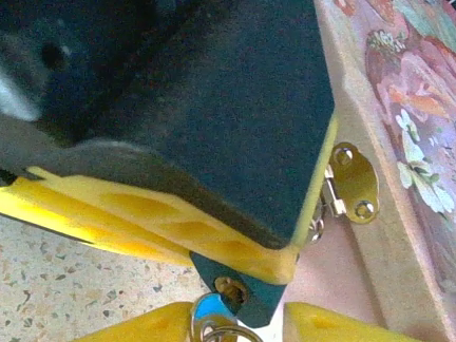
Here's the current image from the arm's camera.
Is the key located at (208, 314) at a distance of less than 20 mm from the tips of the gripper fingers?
yes
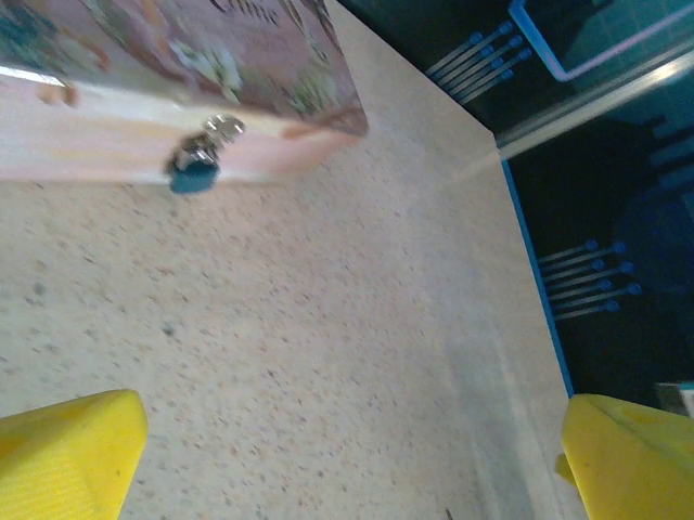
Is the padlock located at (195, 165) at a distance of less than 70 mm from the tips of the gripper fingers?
no
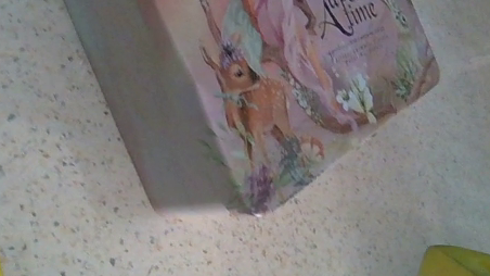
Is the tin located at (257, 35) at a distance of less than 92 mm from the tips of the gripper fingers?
no
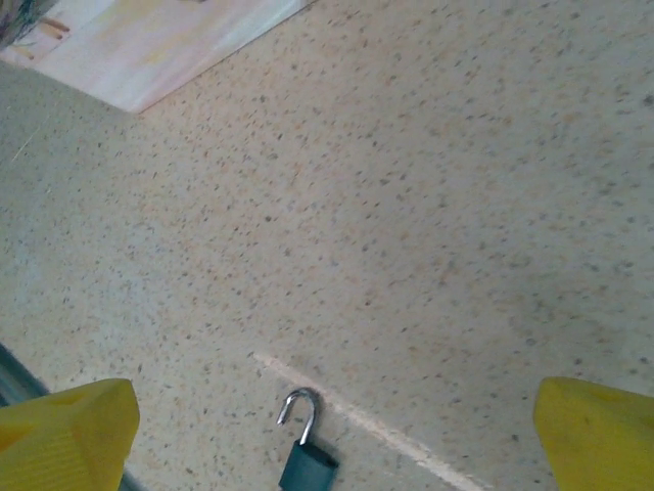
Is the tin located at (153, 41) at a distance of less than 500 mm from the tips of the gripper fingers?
yes
